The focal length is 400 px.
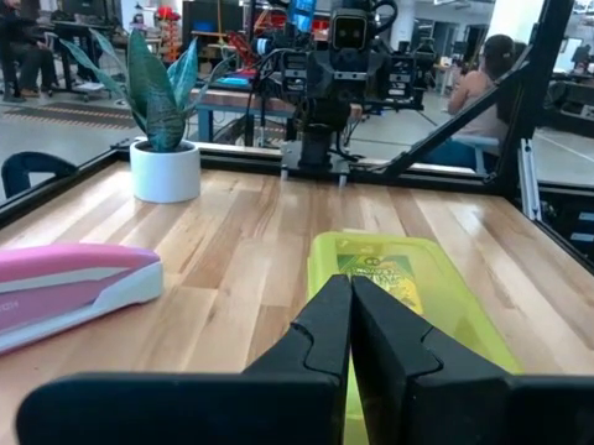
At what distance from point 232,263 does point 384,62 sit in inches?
13.34

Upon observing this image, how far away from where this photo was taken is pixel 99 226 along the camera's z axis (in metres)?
0.515

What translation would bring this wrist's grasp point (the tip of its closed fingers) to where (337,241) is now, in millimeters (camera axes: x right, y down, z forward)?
(24, -1, 286)

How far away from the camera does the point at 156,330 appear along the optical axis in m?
0.349

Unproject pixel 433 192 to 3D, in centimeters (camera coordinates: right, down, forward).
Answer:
(25.2, -5.6, 72.7)

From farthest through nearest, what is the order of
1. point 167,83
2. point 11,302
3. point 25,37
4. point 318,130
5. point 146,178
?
point 25,37 → point 318,130 → point 146,178 → point 167,83 → point 11,302

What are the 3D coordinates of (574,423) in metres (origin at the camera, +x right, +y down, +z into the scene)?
(0.026, 0.018, 0.035)

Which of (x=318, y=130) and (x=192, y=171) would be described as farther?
(x=318, y=130)

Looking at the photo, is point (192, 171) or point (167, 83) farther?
point (192, 171)

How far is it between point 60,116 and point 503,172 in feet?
15.096

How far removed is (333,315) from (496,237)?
0.556 m

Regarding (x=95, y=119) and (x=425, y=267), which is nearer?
(x=425, y=267)

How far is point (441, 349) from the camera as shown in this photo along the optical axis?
65 millimetres

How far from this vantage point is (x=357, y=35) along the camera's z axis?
0.537 meters

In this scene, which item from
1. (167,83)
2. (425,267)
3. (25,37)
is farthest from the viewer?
(25,37)

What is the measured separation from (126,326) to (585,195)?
78.1 cm

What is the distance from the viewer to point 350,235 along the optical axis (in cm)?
40.4

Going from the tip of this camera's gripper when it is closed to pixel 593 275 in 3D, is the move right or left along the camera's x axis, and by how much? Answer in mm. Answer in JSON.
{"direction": "right", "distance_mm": 355}

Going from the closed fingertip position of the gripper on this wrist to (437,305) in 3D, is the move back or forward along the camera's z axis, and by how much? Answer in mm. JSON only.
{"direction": "forward", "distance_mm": 237}

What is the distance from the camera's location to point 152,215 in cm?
55.6

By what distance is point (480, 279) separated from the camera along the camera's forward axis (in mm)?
451

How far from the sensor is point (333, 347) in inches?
2.60

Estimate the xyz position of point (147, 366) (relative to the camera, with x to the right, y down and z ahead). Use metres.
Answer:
(-0.114, 0.110, 0.310)

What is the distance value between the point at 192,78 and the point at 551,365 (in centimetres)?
55.2

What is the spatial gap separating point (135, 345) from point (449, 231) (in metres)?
0.436

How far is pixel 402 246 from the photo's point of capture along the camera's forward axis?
15.97 inches

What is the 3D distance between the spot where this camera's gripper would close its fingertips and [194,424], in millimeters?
77
